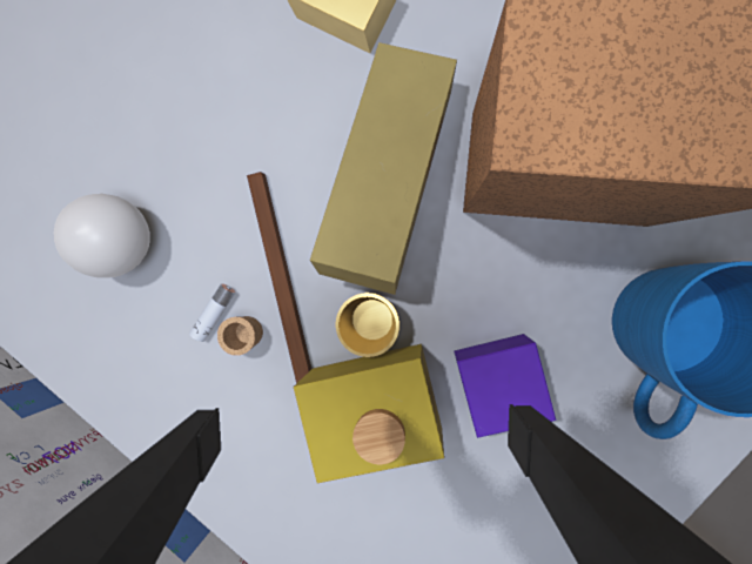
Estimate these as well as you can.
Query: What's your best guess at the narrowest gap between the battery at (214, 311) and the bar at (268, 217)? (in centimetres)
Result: 3.4
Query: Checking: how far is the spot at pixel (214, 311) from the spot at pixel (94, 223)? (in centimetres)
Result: 10.9
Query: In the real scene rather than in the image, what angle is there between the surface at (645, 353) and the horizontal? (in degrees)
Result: 88
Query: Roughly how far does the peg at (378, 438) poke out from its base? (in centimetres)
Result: 0.9
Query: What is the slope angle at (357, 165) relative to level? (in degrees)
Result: 15
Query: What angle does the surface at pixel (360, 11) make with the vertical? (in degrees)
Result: 90
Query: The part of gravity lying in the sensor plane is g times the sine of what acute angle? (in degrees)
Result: 6
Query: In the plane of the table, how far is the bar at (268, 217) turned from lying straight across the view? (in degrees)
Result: 77
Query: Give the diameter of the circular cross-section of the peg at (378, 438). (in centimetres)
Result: 3.5
